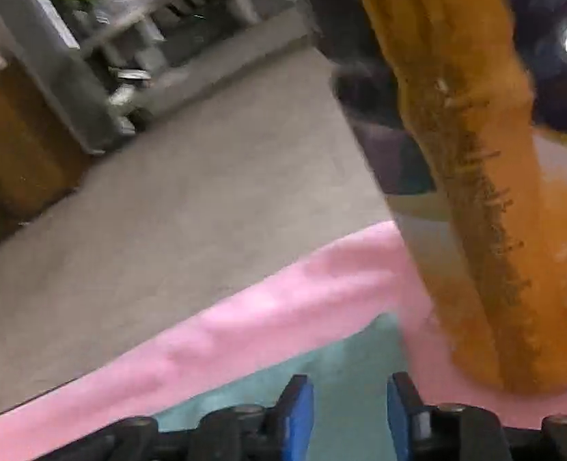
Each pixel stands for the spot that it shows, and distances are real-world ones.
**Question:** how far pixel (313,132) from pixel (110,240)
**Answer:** About 0.71 m.

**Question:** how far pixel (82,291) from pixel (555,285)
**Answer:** About 1.42 m.

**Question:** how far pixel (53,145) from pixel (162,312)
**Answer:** About 1.26 m.

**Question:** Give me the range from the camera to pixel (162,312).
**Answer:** Pixel (162,312) sits about 1.11 m away.

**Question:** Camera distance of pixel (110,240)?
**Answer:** I'd estimate 1.54 m.

